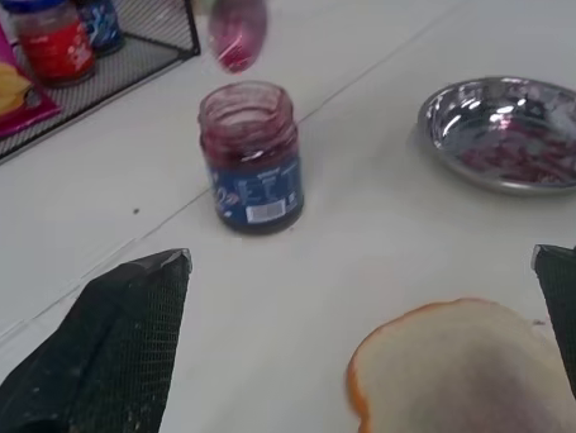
distance from camera to the spot at pixel 68,270? [mm]
Around 324 mm.
Estimate the distance that separates the steel dish located at 524,133 and the spot at pixel 355,405. [mm]
Somewhere around 248 mm.
How far apart are the spot at pixel 480,296 and the spot at pixel 68,270 in real space, point to point? [mm]
Best guess: 250 mm.
Compare the steel dish located at 524,133 with the spot at pixel 480,296: which one is closer to the camera?
The closer one is the spot at pixel 480,296.
Does the spot at pixel 351,363 appear closer to the camera than the spot at pixel 267,193 in this picture? Answer yes or no.
Yes
